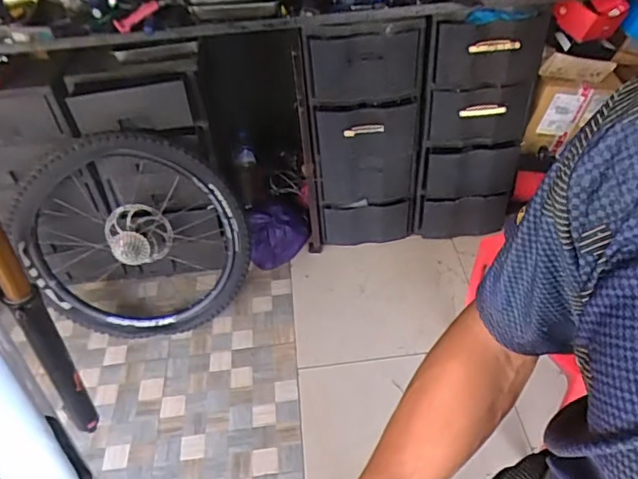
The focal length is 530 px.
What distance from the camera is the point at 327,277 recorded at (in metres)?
1.823

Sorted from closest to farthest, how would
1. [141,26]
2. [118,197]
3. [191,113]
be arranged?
[141,26] < [191,113] < [118,197]

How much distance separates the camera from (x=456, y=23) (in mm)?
1411

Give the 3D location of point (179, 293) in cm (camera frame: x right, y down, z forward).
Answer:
(-46.8, 17.9, 181.2)

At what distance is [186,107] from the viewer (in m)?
1.464

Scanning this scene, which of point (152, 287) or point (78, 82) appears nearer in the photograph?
point (78, 82)

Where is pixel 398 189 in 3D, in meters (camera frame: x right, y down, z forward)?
(0.267, -0.168, 1.766)

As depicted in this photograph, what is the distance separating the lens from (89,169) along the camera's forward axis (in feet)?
5.015

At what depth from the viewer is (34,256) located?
1.592 metres

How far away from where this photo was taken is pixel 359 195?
1.753 m

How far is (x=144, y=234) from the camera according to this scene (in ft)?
5.349

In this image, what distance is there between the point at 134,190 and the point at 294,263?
0.588m

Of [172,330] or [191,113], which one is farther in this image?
[172,330]

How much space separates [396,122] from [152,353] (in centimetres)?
103.4

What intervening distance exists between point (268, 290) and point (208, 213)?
385 millimetres

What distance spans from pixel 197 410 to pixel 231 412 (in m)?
0.100

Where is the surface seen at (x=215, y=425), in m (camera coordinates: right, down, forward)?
(-0.287, 0.518, 1.508)

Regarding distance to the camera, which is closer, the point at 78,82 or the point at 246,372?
the point at 78,82

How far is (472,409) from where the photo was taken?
440mm

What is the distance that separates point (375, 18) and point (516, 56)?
0.418 metres

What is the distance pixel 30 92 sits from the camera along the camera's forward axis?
141.9 cm

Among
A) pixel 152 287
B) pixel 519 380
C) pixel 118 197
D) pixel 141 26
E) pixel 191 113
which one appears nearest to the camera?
pixel 519 380

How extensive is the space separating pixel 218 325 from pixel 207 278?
6.21 inches
